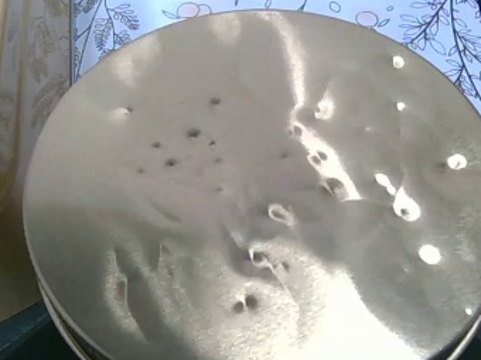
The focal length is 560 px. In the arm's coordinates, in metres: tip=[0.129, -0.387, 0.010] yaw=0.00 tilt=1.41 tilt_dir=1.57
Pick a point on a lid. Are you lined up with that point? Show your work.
Lid: at (268, 202)
Where the gripper would land if lowered straight down: (259, 292)
Gap right in the picture ≈ 0.000 m
Gap up in the picture ≈ -0.011 m (as if seen from straight overhead; perspective puts the point's pixel above the landing spot)
Picture right, in the arm's axes = (cos(yaw), sin(yaw)) = (cos(0.00), sin(0.00)) = (1.000, 0.000)
Picture up, in the arm's axes = (-sin(yaw), cos(yaw)) = (0.000, 1.000)
Move = gap right × picture right + gap up × picture up = 0.000 × (1.000, 0.000) + (-0.011) × (0.000, 1.000) = (0.000, -0.011) m
Goal = tip + move = (0.129, -0.387) + (0.000, -0.011) = (0.129, -0.398) m
Distance to move = √(0.000² + (-0.011)²) = 0.011 m
Lined up (within 0.02 m)? 0.011 < 0.02, so yes
